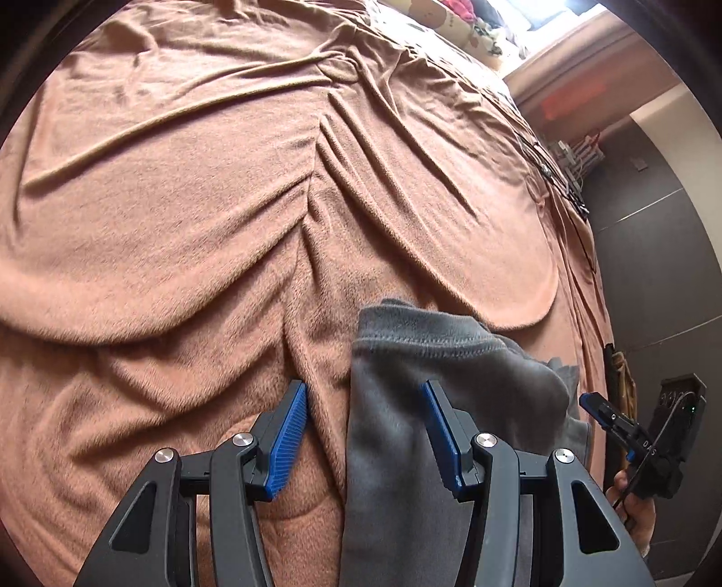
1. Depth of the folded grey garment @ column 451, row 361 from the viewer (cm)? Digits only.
13.0
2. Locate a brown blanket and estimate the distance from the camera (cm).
column 180, row 225, 11.2 cm
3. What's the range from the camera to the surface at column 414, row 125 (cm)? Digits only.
26.8
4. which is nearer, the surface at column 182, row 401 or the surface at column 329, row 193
surface at column 182, row 401
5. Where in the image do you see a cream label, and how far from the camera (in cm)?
not visible
